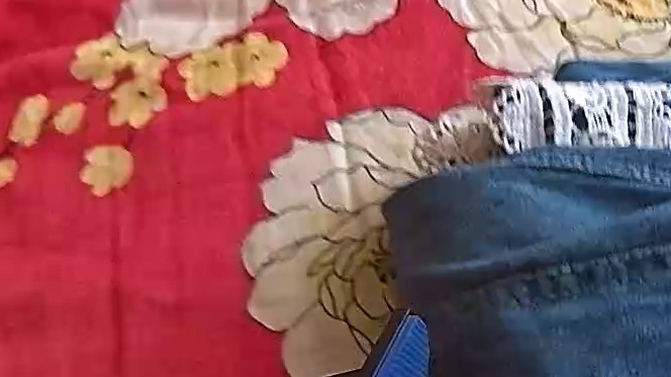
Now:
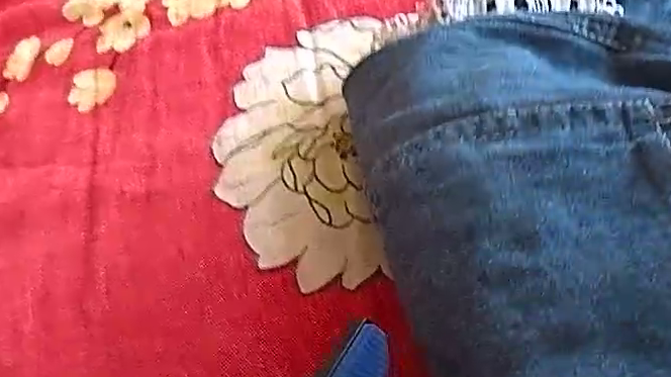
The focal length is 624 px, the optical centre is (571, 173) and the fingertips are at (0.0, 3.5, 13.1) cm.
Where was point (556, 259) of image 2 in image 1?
out of view
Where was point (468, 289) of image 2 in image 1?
out of view
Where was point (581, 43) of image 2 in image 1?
[643, 186]
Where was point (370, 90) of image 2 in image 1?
[415, 221]
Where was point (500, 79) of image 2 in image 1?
[557, 225]
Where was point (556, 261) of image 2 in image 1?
out of view
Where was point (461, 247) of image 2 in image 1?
out of view
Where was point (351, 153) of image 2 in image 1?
[390, 275]
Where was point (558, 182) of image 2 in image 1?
[618, 345]
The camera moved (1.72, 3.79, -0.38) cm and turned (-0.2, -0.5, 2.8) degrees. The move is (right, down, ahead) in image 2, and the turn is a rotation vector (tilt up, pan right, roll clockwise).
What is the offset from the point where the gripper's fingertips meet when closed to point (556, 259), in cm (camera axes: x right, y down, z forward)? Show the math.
Same point in image 1: out of view, so can't triangulate
Depth by eye ≈ 13.1 cm
Right of the camera = (x - centre x) * depth / focal length = (556 - 571) * 13.1 / 624 = -0.3 cm
Down from the camera = (y - centre y) * depth / focal length = (259 - 173) * 13.1 / 624 = 1.8 cm
From the fingertips = (right, down, depth) - fingertips = (-0.3, 1.8, 13.1) - (0.0, 3.5, 13.1) = (-0.3, -1.7, 0.0) cm
Between the fingers? maybe
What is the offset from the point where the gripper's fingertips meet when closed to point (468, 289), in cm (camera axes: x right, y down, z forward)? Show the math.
Same point in image 1: out of view, so can't triangulate
Depth by eye ≈ 12.7 cm
Right of the camera = (x - centre x) * depth / focal length = (468 - 571) * 12.7 / 624 = -2.1 cm
Down from the camera = (y - centre y) * depth / focal length = (289 - 173) * 12.7 / 624 = 2.4 cm
From the fingertips = (right, down, depth) - fingertips = (-2.1, 2.4, 12.7) - (0.0, 3.5, 13.1) = (-2.1, -1.1, -0.4) cm
Between the fingers? maybe
